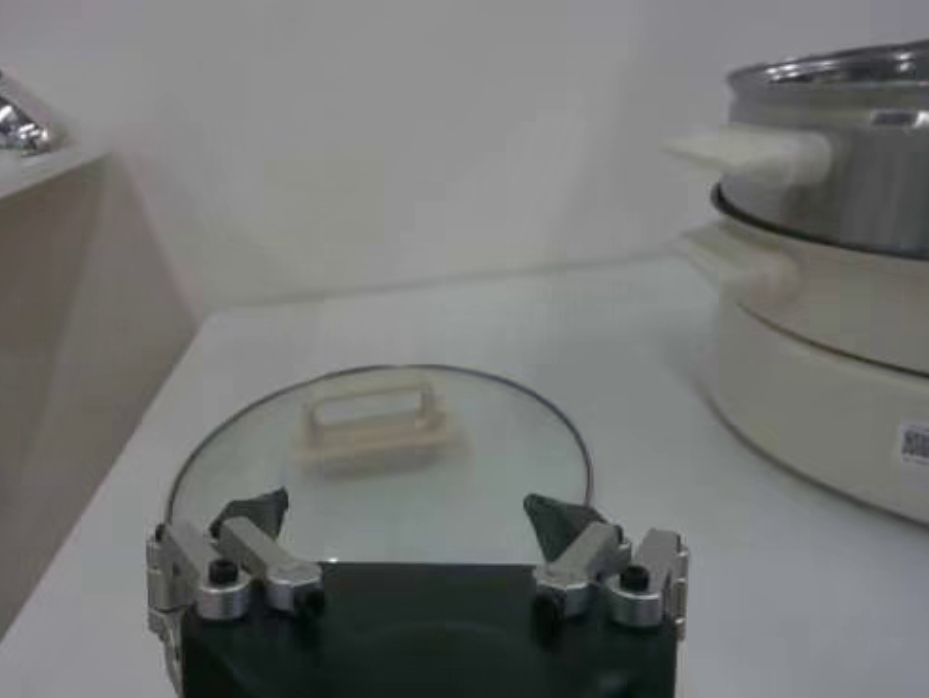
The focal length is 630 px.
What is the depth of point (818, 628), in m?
0.28
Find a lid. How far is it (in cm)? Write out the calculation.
Pixel: (408, 452)
Edge pixels: (189, 459), (589, 467)
Size in pixels = √((589 - 189)² + (467 - 459)²) = 400 px
Actual size ≈ 28.3 cm
Depth = focal length × actual size / size in pixels = 630 × 28.3 / 400 = 44.6 cm
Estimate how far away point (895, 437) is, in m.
0.31
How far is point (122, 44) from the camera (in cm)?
62.2
